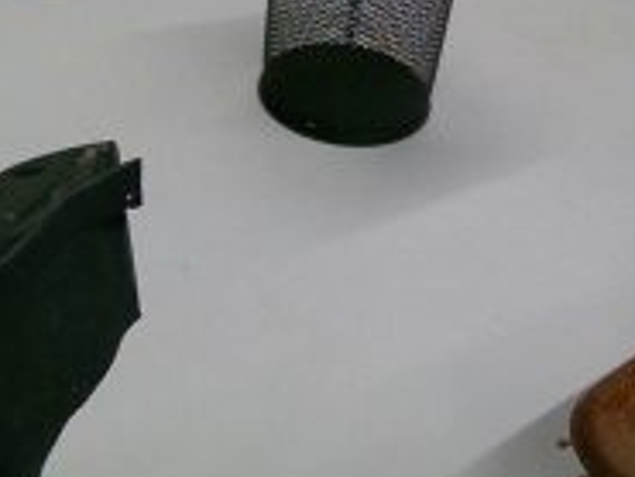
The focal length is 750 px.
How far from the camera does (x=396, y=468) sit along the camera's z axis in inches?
8.70

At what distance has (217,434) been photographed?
226mm

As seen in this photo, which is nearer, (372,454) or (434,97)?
(372,454)

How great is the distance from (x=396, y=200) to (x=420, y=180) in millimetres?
18

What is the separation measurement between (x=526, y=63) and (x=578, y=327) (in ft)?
0.652

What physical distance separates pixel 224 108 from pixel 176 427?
0.165 m

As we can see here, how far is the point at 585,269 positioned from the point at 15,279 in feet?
0.834

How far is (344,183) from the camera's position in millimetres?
314

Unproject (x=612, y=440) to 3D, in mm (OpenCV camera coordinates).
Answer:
(76, 52, 187)

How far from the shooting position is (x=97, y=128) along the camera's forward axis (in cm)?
32.5

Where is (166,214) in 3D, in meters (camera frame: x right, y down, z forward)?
(-0.055, -0.010, 0.291)

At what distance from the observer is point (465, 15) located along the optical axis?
44.7 cm

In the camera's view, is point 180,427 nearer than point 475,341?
Yes

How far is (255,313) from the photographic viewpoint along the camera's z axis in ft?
0.850

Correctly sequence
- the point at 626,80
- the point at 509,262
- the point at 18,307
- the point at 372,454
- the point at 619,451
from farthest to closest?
the point at 626,80
the point at 509,262
the point at 372,454
the point at 619,451
the point at 18,307

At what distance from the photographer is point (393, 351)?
252 mm

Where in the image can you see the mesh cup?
[365,1]

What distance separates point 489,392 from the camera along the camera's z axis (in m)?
0.242
